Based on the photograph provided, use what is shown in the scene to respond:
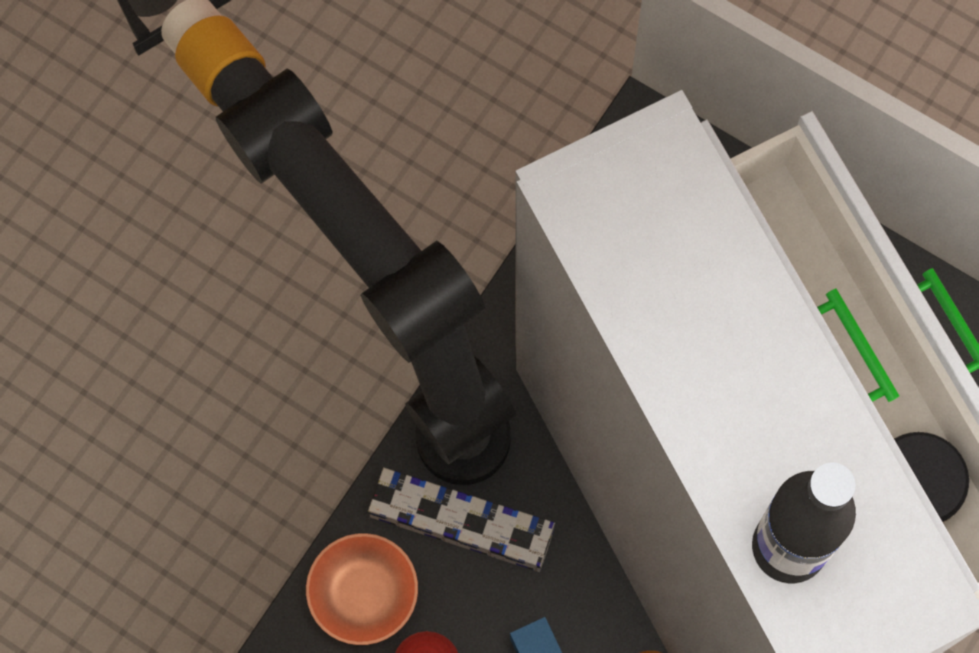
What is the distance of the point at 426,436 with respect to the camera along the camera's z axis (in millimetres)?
2166

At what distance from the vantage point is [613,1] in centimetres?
319.3

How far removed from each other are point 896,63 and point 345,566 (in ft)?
4.485

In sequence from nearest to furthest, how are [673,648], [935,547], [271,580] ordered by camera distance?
[935,547], [673,648], [271,580]

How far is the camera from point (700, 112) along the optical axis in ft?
8.018

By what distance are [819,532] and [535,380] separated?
742 millimetres

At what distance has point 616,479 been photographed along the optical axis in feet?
6.482

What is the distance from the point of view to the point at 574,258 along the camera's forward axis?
1709 mm

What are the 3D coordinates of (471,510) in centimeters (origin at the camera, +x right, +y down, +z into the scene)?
(-1.9, 19.5, 221.7)

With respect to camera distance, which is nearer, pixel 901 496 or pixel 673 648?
pixel 901 496

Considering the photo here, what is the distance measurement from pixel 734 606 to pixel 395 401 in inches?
54.04

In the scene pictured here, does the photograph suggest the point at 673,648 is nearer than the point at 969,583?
No

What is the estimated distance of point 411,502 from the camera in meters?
2.220

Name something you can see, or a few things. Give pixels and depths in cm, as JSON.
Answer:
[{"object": "bowl", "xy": [362, 589], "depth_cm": 222.9}, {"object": "box", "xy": [461, 519], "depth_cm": 221.4}]

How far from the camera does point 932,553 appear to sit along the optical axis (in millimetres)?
1637

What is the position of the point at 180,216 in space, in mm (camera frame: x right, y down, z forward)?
(-458, -164, 3104)

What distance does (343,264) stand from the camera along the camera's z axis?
3.080 meters

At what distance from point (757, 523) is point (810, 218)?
16.24 inches
